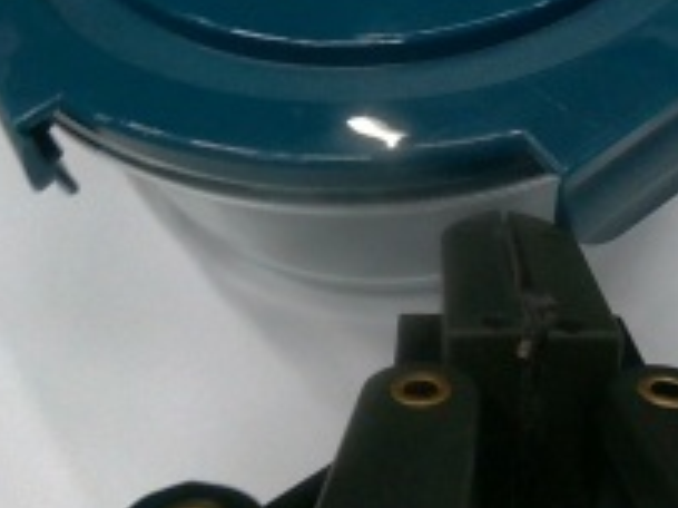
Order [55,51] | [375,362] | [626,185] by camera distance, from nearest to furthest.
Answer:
[626,185] < [55,51] < [375,362]

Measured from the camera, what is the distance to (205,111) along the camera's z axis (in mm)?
101

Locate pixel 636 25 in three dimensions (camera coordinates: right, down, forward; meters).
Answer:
(0.043, -0.033, 0.100)

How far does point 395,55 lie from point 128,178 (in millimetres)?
101

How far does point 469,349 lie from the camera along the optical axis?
7.2cm

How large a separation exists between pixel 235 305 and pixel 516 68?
0.087 metres

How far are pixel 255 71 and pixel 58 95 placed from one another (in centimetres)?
2.8

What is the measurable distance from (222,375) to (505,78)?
0.287 ft

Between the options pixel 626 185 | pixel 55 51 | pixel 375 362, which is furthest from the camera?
pixel 375 362

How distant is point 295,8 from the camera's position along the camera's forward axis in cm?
10.6

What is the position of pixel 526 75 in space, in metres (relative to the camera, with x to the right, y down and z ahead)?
(0.026, -0.025, 0.098)

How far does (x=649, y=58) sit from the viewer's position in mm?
96

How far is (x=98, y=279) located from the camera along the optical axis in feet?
0.557

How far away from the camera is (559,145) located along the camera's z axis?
9.0 centimetres

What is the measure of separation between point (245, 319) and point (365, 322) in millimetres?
26

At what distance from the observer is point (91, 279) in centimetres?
17.0

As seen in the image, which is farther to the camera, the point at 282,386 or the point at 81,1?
the point at 282,386

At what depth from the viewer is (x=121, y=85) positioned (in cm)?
10.6

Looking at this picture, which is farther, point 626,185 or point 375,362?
point 375,362

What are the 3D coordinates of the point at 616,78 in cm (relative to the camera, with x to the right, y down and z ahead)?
(3.8, -2.4, 9.5)

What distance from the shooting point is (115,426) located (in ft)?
0.497

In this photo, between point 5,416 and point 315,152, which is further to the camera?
point 5,416
